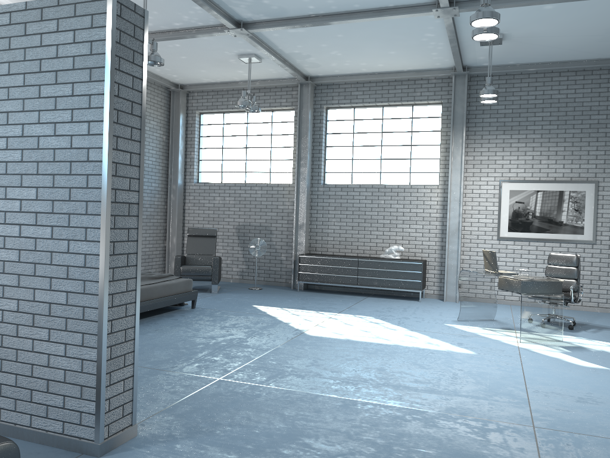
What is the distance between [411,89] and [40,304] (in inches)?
312

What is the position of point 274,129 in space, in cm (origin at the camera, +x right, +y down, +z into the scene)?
(-62, -201, 1063)

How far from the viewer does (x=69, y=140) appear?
114 inches

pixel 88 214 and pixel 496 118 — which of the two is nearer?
pixel 88 214

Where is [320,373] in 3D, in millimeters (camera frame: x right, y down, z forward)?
(136, 1242, 4559)

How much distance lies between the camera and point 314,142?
10.1 meters

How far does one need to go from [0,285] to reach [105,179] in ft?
3.14

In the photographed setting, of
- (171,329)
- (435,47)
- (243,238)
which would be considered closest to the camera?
(171,329)

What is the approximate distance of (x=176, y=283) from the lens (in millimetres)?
7107

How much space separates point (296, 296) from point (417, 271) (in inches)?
82.8

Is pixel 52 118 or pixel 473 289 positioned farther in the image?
pixel 473 289

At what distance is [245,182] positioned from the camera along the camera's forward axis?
1084 centimetres

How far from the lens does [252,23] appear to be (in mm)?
7245

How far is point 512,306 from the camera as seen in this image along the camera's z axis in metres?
8.75

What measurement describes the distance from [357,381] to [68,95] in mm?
3001

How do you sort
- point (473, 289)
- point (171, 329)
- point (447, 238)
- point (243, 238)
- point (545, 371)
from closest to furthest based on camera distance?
point (545, 371) → point (171, 329) → point (473, 289) → point (447, 238) → point (243, 238)

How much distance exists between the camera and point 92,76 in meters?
2.85

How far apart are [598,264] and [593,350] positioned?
128 inches

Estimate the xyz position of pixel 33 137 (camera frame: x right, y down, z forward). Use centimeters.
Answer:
(-154, -52, 300)

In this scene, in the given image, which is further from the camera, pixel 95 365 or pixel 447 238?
pixel 447 238

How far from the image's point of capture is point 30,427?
301 cm

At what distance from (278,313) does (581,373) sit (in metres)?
3.86

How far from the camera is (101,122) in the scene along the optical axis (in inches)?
112
